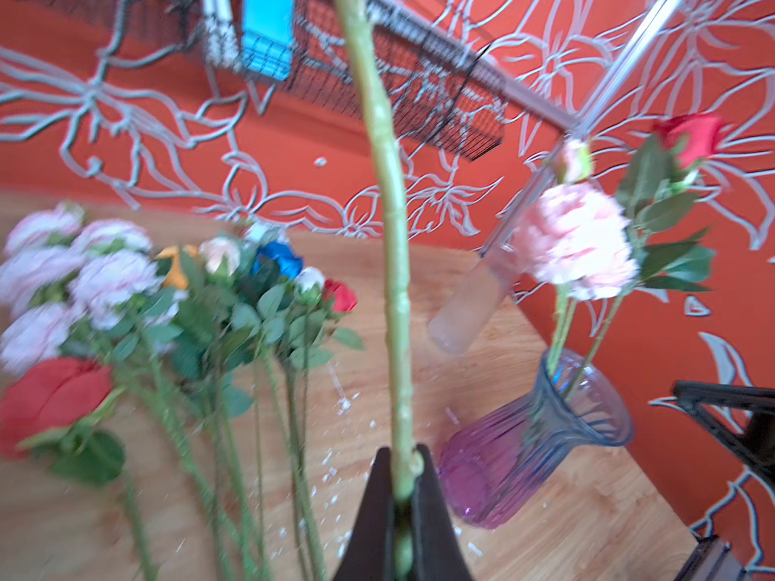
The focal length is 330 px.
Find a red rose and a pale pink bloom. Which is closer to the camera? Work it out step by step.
Red rose: pixel (64, 387), depth ≈ 28.5 cm
Pale pink bloom: pixel (35, 268), depth ≈ 32.4 cm
Compare the depths: 28.5 < 32.4
Answer: red rose
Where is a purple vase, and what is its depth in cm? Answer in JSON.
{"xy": [501, 456], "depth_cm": 36.1}
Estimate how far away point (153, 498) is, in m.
0.303
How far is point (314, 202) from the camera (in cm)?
68.3
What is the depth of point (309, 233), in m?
0.692
